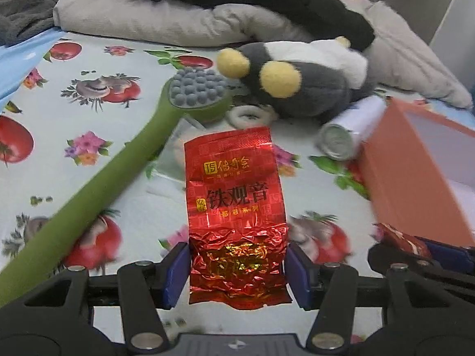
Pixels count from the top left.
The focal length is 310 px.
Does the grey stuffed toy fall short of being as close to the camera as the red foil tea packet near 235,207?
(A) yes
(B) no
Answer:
(A) yes
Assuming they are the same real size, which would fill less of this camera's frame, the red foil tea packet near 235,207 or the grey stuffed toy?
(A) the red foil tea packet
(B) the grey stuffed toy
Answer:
(B) the grey stuffed toy
